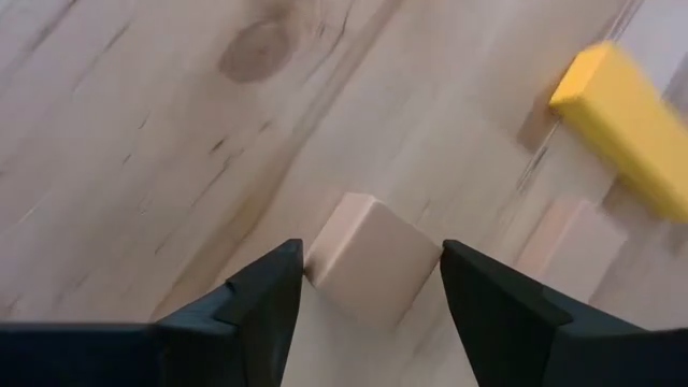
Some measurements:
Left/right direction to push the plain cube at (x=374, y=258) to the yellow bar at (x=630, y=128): right.
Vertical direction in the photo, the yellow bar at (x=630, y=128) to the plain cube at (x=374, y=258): down.
